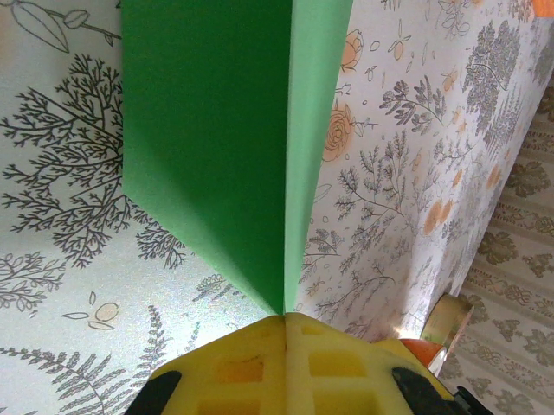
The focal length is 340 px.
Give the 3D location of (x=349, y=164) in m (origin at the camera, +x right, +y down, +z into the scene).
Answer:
(0.039, -0.024, 0.190)

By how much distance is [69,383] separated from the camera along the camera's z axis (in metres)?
0.11

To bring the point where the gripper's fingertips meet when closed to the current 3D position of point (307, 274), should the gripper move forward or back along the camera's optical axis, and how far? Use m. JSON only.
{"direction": "forward", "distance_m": 0.106}

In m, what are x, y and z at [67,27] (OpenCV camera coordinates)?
(-0.050, -0.042, 0.078)

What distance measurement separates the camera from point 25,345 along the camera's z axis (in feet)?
0.32

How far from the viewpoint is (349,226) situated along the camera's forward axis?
0.710 feet

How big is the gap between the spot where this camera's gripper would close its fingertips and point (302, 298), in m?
0.11

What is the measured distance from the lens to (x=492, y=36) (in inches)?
11.27

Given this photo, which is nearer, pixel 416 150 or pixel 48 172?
pixel 48 172

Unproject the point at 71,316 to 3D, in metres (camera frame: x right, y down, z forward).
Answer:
(-0.065, 0.034, 0.104)

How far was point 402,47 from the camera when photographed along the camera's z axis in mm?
187

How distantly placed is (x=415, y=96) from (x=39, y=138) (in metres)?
0.21

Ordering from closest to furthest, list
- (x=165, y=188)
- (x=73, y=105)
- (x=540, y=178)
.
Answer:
(x=73, y=105), (x=165, y=188), (x=540, y=178)

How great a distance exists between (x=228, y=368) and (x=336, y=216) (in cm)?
13.9

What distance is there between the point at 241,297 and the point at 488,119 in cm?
35.0

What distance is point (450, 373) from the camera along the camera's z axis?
71.6 centimetres

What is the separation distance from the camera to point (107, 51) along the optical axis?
0.282 ft

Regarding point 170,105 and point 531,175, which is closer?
point 170,105

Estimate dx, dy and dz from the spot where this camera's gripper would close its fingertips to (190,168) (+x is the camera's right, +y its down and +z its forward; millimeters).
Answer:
(-30, -47, 11)

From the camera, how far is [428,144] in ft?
0.87

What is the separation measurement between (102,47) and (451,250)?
481 mm

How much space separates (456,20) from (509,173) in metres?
0.46

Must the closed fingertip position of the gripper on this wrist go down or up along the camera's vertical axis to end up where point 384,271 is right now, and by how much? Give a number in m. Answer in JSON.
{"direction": "down", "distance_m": 0.022}

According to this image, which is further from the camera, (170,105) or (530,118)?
(530,118)

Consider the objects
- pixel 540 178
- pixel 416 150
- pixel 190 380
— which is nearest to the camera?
pixel 190 380

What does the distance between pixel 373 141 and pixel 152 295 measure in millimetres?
147

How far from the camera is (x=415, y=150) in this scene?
251 millimetres
